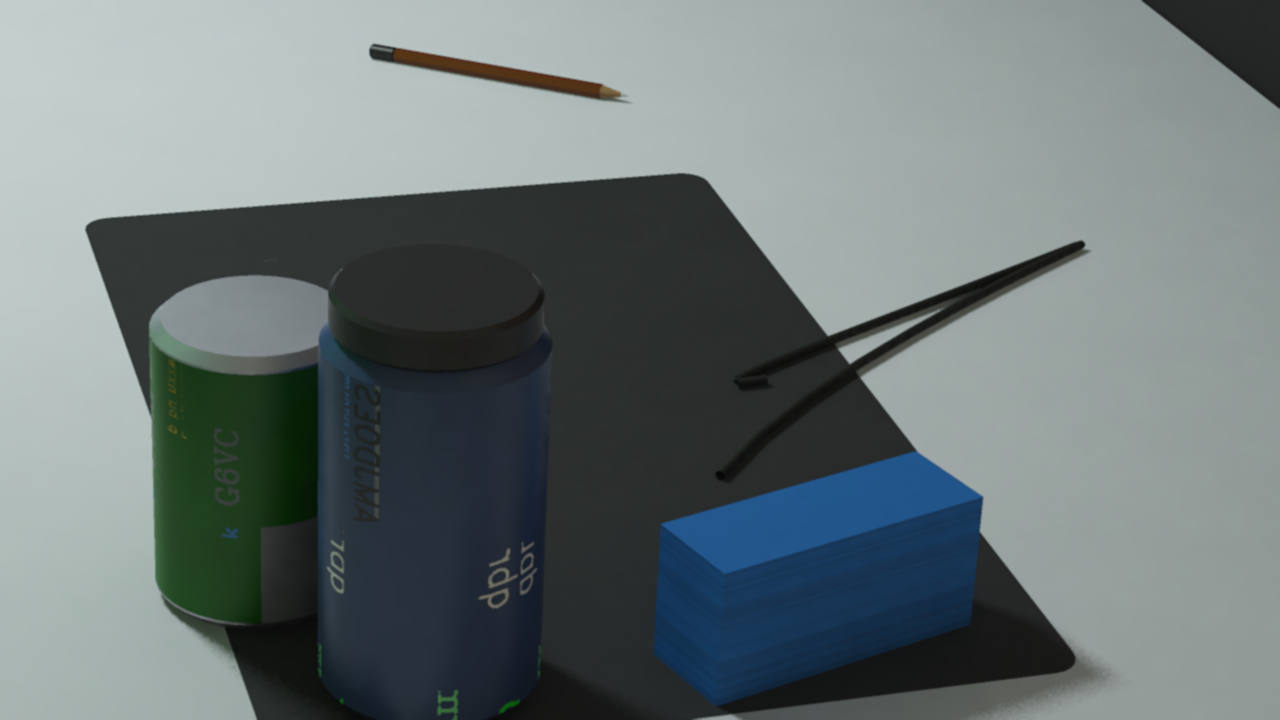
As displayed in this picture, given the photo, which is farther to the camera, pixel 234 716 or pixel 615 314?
pixel 615 314

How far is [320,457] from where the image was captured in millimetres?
1099

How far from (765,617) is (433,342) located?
171 millimetres

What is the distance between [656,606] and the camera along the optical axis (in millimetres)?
1164

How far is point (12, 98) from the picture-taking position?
1.613m

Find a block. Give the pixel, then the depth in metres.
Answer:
(815, 576), 1.146 metres

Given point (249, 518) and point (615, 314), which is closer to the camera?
point (249, 518)

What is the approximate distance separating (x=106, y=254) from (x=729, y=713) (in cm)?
44.8

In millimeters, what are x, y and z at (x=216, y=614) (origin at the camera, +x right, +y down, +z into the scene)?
(-152, 91, 1170)

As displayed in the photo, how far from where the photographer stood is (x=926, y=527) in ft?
3.830

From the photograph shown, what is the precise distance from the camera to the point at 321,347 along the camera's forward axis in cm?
108.2

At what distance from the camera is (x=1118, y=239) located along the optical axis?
4.989ft

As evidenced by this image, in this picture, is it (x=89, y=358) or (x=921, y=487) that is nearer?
(x=921, y=487)

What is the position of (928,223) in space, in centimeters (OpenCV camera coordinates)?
(13.5, -6.4, 152.7)

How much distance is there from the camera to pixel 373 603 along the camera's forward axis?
1096 millimetres

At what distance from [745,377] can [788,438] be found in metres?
0.051

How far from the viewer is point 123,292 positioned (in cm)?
142.1

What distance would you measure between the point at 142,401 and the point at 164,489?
0.570 feet

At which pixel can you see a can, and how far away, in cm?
[237, 450], 113.9 cm
